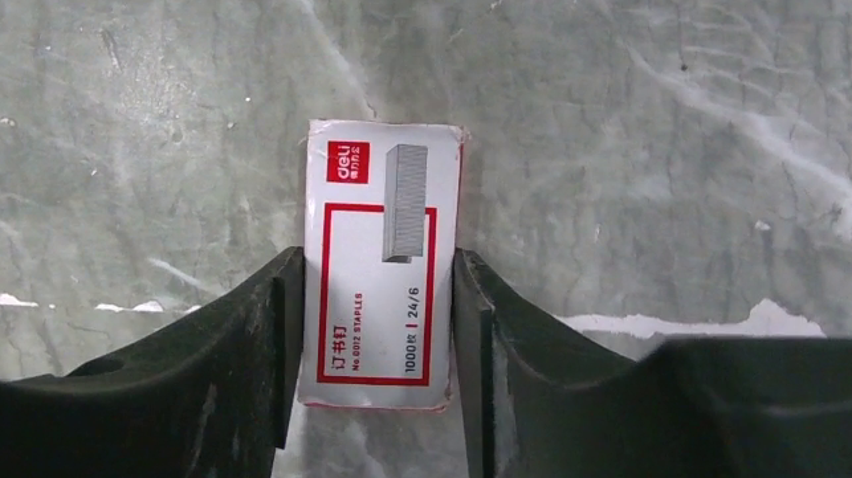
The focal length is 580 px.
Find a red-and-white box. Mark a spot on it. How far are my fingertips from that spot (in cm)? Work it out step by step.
Where the fingertips would meet: at (380, 262), depth ≈ 14.9 cm
Red-and-white box: at (382, 167), depth ≈ 13.9 cm
Forward = object depth − fingertip depth = 13.9 − 14.9 = -1.0 cm
Right of the fingertips ≈ 0.1 cm
Down from the fingertips ≈ -2.4 cm
Distance = √(forward² + right² + down²) = √((-1.0)² + 0.1² + (-2.4)²) = 2.6 cm
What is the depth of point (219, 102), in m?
0.153
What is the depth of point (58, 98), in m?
0.153
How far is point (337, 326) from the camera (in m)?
0.138
